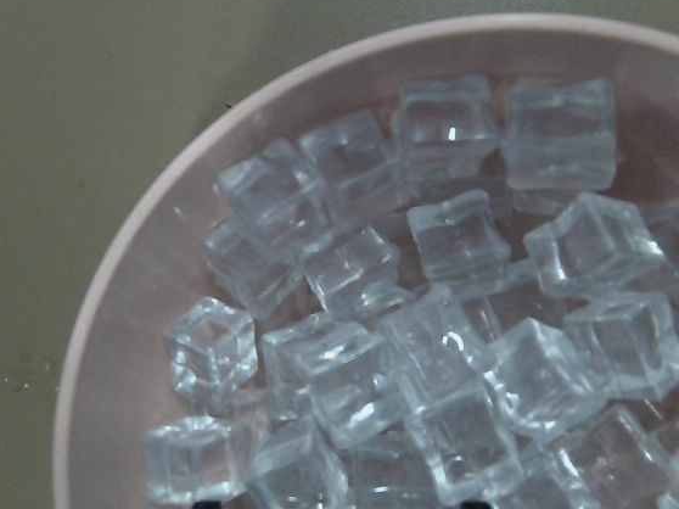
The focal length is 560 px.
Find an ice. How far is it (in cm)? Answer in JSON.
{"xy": [196, 457], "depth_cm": 15.6}
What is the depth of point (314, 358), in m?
0.159
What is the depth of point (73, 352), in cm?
13.1
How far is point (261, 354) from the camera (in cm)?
16.7
